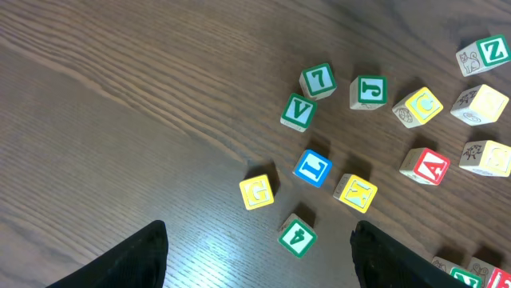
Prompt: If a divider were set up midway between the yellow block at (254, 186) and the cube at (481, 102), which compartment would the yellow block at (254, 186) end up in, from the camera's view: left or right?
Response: left

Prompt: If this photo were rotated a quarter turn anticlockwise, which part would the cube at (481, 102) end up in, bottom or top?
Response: top

